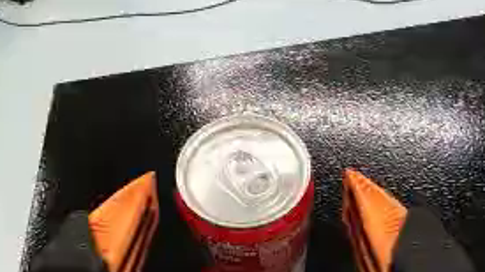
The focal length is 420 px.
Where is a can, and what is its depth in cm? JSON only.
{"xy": [242, 172], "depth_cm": 17.4}
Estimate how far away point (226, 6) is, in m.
1.826
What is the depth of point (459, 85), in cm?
34.1
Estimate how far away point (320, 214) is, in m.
0.272
